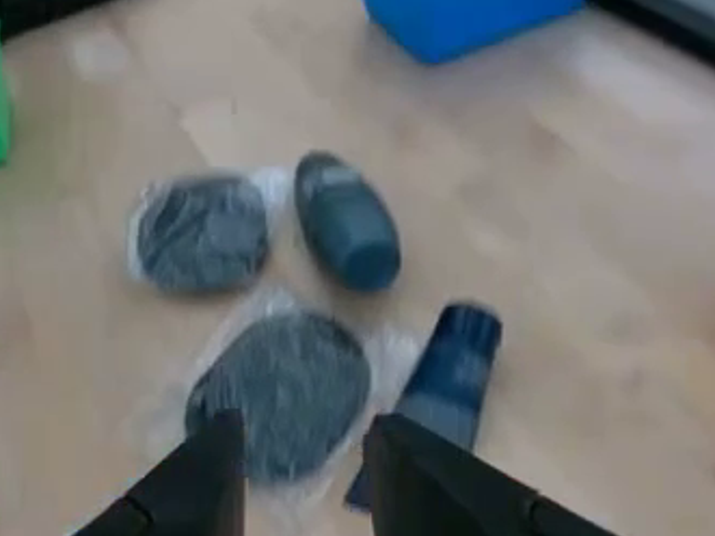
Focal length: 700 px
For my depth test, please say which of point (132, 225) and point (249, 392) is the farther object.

Point (132, 225)

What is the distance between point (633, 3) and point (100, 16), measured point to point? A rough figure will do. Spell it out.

Four hundred nineteen millimetres

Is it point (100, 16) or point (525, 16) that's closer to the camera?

Point (525, 16)

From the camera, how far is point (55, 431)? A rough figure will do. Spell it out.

Three hundred twenty millimetres

